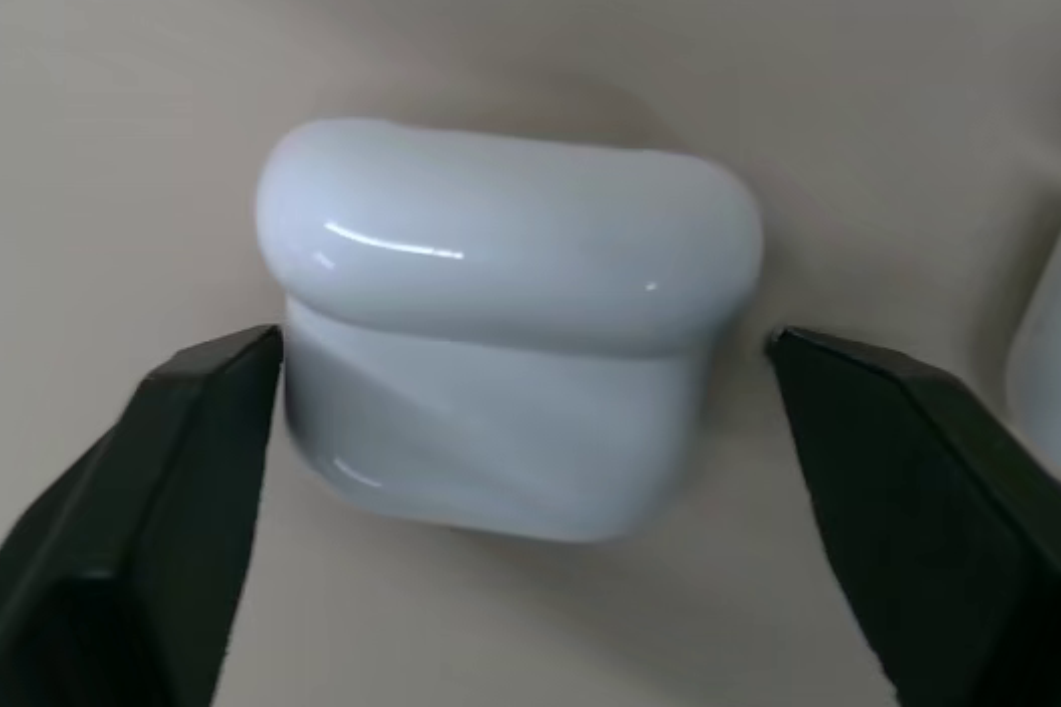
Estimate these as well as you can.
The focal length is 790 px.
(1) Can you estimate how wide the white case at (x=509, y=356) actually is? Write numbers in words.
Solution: five centimetres
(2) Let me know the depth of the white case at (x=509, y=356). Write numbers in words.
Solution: nine centimetres
